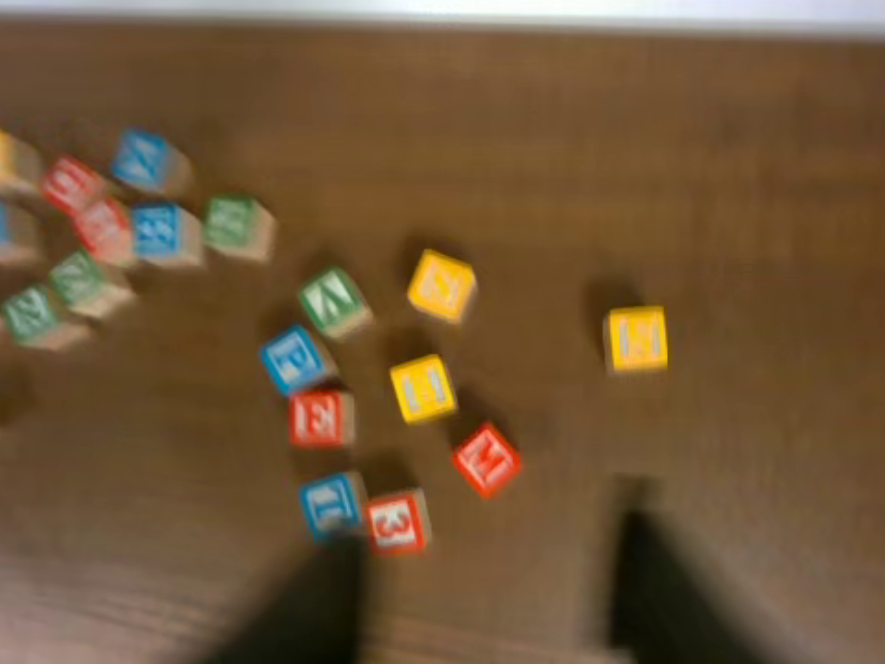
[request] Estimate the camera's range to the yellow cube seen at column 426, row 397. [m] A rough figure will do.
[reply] 0.34
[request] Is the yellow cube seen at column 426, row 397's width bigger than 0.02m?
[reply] Yes
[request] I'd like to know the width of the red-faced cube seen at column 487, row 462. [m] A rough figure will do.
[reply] 0.03
